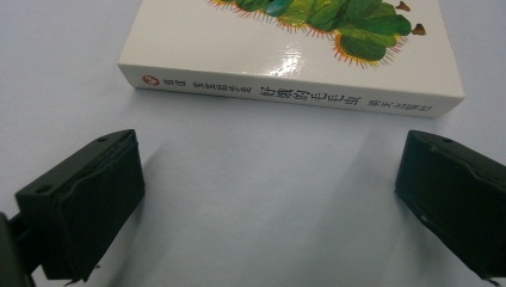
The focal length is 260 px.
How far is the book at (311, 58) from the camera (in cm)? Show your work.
Actual size ≈ 13.7 cm
Endpoints: (121, 58), (454, 58)
Apparent size = 454 − 121 = 333 px
Depth = focal length × actual size ÷ apparent size = 260 × 13.7 ÷ 333 = 10.7 cm
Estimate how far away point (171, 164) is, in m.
0.10
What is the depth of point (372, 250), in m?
0.09
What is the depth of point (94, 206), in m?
0.06
